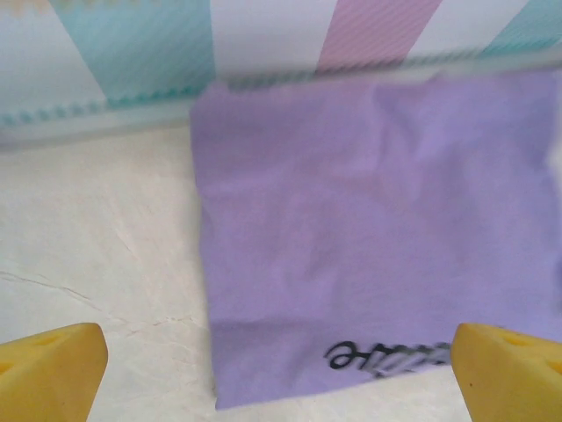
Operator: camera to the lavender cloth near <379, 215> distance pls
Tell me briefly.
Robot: About 26.0 cm from the camera.
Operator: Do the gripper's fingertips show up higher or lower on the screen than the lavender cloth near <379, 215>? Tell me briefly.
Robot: In the image, the gripper's fingertips appear lower than the lavender cloth near <379, 215>.
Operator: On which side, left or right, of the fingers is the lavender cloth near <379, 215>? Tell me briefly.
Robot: Going by the photo, right.
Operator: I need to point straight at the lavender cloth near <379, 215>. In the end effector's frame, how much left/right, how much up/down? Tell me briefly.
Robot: Move 7.8 cm to the right and 4.4 cm down.
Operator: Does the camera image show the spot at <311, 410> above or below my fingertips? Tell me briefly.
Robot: In the camera image, the spot at <311, 410> is below the fingertips.
